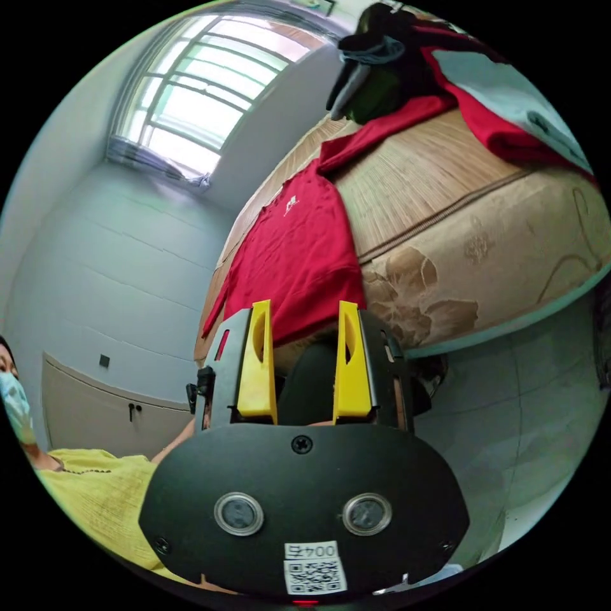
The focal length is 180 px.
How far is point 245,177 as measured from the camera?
1772 mm

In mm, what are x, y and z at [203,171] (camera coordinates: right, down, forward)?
(-1375, -1848, 1709)

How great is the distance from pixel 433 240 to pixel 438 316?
0.288 feet

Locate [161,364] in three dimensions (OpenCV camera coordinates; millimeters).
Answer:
(-1274, 466, 1210)

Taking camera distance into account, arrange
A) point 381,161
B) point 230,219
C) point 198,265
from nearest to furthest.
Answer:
point 381,161, point 198,265, point 230,219

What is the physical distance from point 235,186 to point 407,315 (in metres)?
2.54

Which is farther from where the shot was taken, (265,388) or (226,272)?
(226,272)

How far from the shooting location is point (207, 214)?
6.231ft

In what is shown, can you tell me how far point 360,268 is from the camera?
0.23 metres

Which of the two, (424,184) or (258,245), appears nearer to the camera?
(424,184)

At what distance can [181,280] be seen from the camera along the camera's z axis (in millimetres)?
1522

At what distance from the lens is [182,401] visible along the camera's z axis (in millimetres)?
1246

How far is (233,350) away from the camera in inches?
3.18

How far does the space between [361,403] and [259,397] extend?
4.0 cm

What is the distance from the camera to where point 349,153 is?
1.059 ft

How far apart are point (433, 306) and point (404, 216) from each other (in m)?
0.12

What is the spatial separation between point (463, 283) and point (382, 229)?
12.7 cm

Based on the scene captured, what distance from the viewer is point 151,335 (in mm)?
1212

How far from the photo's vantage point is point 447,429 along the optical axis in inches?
17.53

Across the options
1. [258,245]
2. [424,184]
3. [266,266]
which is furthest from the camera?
[258,245]

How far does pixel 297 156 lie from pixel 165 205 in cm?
181.9

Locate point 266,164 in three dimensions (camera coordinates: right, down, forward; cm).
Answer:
(-47.3, -170.9, 165.3)
